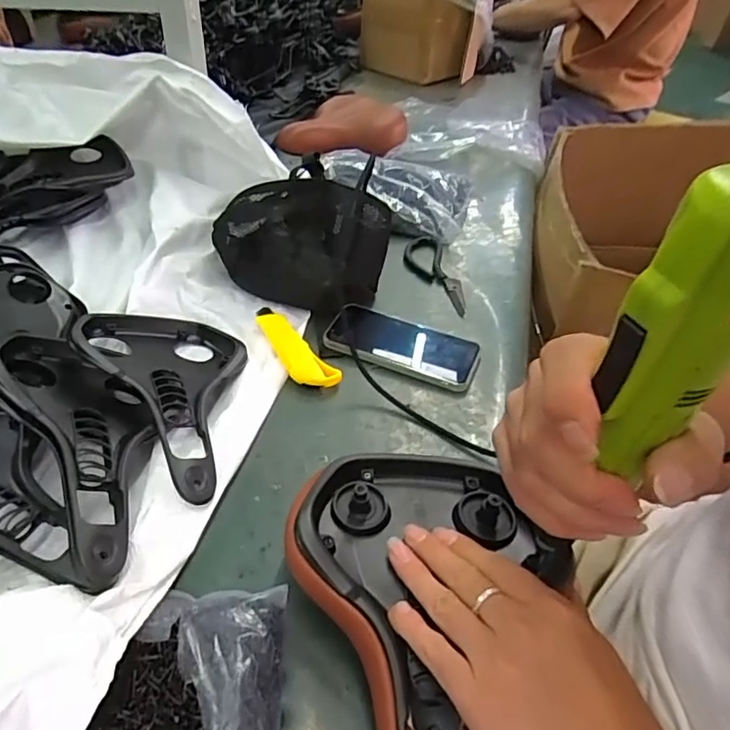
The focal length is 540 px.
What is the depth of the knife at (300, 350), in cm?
60.4
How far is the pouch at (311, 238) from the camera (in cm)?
66.0
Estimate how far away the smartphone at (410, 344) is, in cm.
60.4
